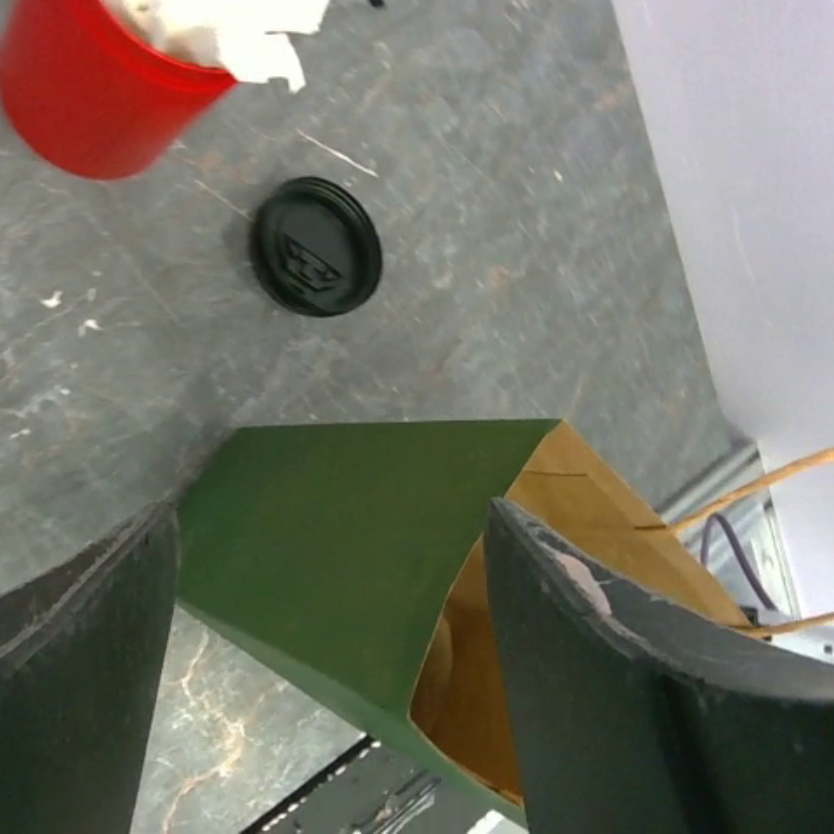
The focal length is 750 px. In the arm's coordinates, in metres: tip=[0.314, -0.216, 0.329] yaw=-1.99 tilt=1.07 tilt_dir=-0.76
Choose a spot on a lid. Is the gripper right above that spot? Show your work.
Lid: pixel (317, 244)
Where the gripper would land: (33, 496)
Error right in the image ≈ 0.170 m
Error up in the image ≈ 0.167 m
Image right, in the arm's axes = (cos(yaw), sin(yaw)) = (cos(-1.99), sin(-1.99)) = (-0.407, -0.913)
Image up, in the arm's axes = (-sin(yaw), cos(yaw)) = (0.913, -0.407)
Move = error right × image right + error up × image up = 0.170 × (-0.407, -0.913) + 0.167 × (0.913, -0.407) = (0.083, -0.223) m
Goal = tip + move = (0.314, -0.216) + (0.083, -0.223) = (0.397, -0.439) m
Distance to move = √(0.083² + (-0.223)²) = 0.238 m
Lined up (within 0.02 m)? 0.238 ≥ 0.02, so no
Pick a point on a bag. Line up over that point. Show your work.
Bag: pixel (332, 511)
Where the gripper would land: (33, 496)
Error right in the image ≈ 0.092 m
Error up in the image ≈ -0.006 m
Image right, in the arm's axes = (cos(yaw), sin(yaw)) = (cos(-1.99), sin(-1.99)) = (-0.407, -0.913)
Image up, in the arm's axes = (-sin(yaw), cos(yaw)) = (0.913, -0.407)
Move = error right × image right + error up × image up = 0.092 × (-0.407, -0.913) + (-0.006) × (0.913, -0.407) = (-0.043, -0.082) m
Goal = tip + move = (0.314, -0.216) + (-0.043, -0.082) = (0.271, -0.298) m
Distance to move = √((-0.043)² + (-0.082)²) = 0.093 m
Lined up before moving (within 0.02 m)? 0.093 ≥ 0.02, so no
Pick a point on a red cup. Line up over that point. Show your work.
Red cup: pixel (101, 99)
Where the gripper would land: (33, 496)
Error right in the image ≈ 0.006 m
Error up in the image ≈ 0.186 m
Image right, in the arm's axes = (cos(yaw), sin(yaw)) = (cos(-1.99), sin(-1.99)) = (-0.407, -0.913)
Image up, in the arm's axes = (-sin(yaw), cos(yaw)) = (0.913, -0.407)
Move = error right × image right + error up × image up = 0.006 × (-0.407, -0.913) + 0.186 × (0.913, -0.407) = (0.167, -0.081) m
Goal = tip + move = (0.314, -0.216) + (0.167, -0.081) = (0.481, -0.297) m
Distance to move = √(0.167² + (-0.081)²) = 0.186 m
Lined up before moving (within 0.02 m)? 0.186 ≥ 0.02, so no
